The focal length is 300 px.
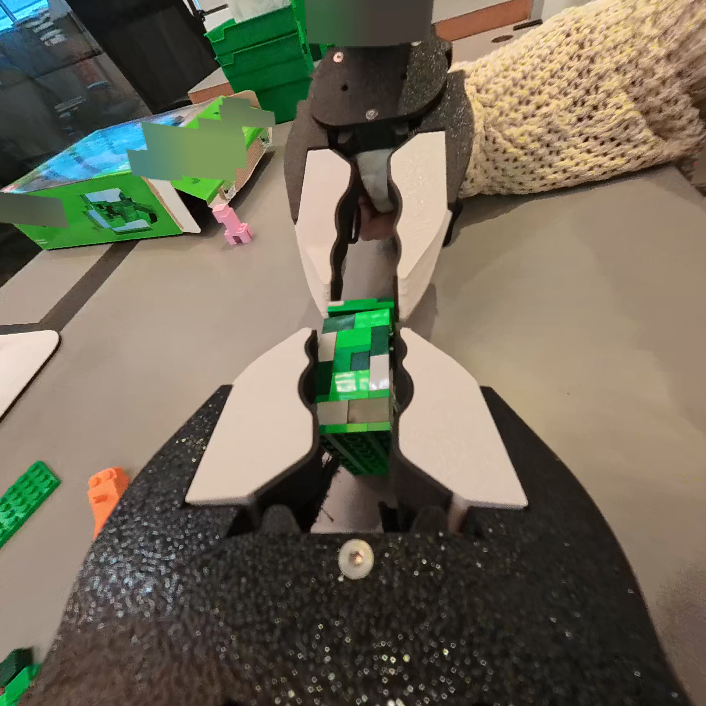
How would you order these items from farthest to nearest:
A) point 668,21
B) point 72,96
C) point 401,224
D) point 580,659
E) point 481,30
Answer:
point 72,96
point 481,30
point 668,21
point 401,224
point 580,659

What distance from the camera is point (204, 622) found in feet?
0.140

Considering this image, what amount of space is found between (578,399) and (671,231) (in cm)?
15.7

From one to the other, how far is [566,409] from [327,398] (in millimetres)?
129

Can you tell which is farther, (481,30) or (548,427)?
(481,30)

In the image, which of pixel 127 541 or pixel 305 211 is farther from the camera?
pixel 305 211

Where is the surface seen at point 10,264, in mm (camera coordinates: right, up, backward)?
(-2497, 648, -2161)

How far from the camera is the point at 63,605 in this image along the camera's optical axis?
15.5cm

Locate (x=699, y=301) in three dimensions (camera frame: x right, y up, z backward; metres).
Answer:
(0.201, 0.030, -0.172)

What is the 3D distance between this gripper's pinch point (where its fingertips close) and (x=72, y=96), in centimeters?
424.7

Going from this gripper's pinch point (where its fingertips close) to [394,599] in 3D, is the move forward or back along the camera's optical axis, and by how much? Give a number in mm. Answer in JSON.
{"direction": "back", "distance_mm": 99}

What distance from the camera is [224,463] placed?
0.227ft

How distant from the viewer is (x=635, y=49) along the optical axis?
0.634 feet

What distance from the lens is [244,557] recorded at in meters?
0.049

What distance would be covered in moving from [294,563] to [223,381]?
19.2 centimetres

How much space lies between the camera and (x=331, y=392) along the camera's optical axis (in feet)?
0.385

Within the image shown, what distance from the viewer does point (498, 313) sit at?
19.9cm

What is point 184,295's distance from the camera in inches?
11.60

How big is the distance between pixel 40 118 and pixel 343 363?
163.07 inches

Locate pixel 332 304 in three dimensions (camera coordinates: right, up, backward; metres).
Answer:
(-0.010, 0.024, -0.145)

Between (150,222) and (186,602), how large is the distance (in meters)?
0.431

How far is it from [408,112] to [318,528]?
0.211 metres

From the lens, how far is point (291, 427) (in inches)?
3.09

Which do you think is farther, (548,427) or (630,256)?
(630,256)

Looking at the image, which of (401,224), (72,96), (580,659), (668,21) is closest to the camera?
(580,659)

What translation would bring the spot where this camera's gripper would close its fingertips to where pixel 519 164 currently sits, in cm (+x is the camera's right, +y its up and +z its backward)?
(12.9, 13.9, -8.8)

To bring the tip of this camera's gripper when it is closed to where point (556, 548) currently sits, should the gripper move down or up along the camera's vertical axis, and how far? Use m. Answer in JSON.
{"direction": "down", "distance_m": 0.045}
